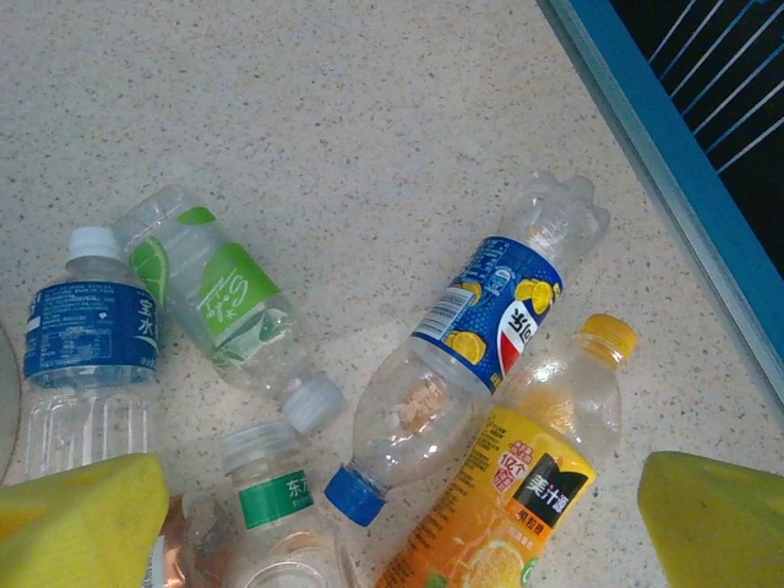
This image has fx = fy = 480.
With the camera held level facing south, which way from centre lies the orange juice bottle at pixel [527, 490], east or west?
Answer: west
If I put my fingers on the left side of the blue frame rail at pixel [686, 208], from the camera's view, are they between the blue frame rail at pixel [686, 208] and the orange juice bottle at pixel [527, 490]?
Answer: yes
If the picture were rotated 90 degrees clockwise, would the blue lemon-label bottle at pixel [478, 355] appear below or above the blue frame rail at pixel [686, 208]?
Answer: above
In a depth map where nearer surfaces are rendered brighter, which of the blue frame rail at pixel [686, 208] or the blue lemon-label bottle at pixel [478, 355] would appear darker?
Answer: the blue frame rail
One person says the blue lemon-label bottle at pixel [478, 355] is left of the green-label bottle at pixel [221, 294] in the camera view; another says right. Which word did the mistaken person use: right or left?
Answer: left
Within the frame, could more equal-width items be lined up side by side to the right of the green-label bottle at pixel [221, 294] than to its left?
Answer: yes
